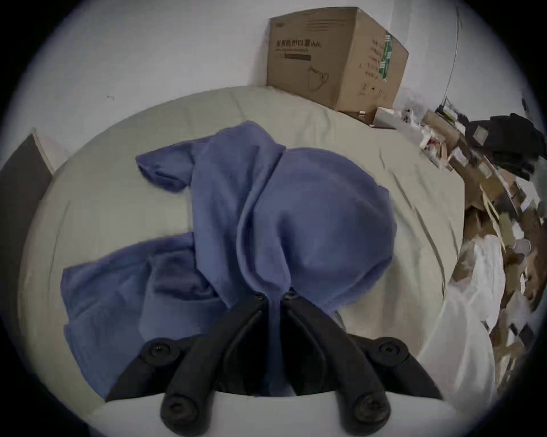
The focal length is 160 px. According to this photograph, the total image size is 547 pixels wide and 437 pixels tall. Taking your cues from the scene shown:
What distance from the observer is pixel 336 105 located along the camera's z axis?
0.523m

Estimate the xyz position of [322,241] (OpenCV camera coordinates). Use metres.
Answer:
(0.040, 0.018, 0.129)

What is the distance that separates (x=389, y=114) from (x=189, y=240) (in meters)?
0.943

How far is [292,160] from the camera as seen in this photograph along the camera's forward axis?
6.95 inches

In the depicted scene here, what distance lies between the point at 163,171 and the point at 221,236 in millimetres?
160

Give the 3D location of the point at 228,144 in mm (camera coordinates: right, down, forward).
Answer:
(-59, -98, 193)

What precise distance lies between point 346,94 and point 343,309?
731 millimetres

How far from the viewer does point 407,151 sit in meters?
0.398

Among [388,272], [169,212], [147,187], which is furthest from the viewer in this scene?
[147,187]

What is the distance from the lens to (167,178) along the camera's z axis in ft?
0.666

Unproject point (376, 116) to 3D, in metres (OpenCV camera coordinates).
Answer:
(0.532, -0.534, 0.620)

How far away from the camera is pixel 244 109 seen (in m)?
0.412

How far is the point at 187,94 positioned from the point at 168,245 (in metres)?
0.938

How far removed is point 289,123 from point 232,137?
22.6cm

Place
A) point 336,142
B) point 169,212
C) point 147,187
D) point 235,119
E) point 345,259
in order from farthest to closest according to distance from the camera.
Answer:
1. point 235,119
2. point 336,142
3. point 147,187
4. point 169,212
5. point 345,259

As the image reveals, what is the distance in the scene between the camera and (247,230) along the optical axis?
13.3cm

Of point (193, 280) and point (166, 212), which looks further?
point (166, 212)

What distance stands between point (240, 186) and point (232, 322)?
125 mm

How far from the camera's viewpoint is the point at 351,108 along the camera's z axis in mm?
559

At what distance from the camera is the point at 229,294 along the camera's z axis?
0.386 ft

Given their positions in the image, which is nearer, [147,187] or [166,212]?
[166,212]

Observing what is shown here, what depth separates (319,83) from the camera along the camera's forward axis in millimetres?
524

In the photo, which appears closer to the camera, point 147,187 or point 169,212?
point 169,212
